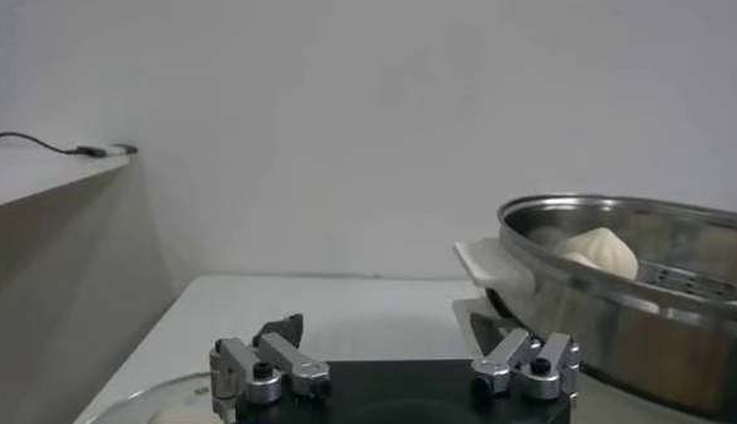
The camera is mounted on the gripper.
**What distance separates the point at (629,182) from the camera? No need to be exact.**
~74 cm

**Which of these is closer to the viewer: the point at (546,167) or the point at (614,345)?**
the point at (614,345)

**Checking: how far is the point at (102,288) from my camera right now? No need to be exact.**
~74 cm

